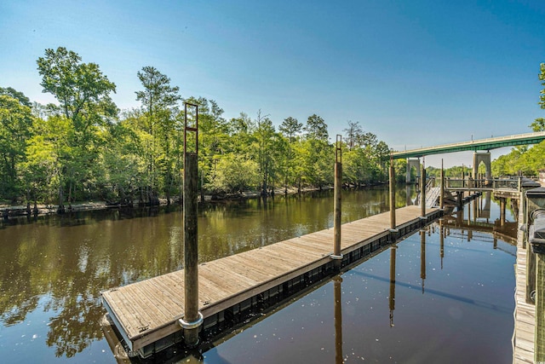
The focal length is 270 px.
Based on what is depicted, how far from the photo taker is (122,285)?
9289mm

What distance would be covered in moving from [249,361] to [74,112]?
3161cm

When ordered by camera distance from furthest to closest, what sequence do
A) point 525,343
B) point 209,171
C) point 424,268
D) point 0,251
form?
point 209,171
point 0,251
point 424,268
point 525,343

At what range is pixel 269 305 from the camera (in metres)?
7.93

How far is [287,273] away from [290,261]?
44.0 inches

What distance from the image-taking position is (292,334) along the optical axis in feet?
21.5

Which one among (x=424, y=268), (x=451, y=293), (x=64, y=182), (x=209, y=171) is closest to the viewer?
(x=451, y=293)

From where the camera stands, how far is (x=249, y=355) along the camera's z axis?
5820mm

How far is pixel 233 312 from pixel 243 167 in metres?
30.7

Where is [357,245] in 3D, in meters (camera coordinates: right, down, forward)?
(3.73, 2.77, 11.86)

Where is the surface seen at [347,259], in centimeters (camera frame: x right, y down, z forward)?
(322, 331, 1150)

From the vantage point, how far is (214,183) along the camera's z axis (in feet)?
117

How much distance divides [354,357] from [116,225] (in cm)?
1905

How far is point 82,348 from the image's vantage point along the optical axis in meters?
6.11

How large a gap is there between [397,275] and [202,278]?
716 cm

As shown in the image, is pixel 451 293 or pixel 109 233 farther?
pixel 109 233

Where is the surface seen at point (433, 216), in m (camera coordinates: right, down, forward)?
(12.74, 2.77, 21.38)

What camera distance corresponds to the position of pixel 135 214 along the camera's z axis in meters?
24.7

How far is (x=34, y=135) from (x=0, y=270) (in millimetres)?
23031

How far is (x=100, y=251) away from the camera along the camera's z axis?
13273 millimetres

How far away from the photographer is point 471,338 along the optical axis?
250 inches

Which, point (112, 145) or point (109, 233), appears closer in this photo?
point (109, 233)

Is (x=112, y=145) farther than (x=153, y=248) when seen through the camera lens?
Yes
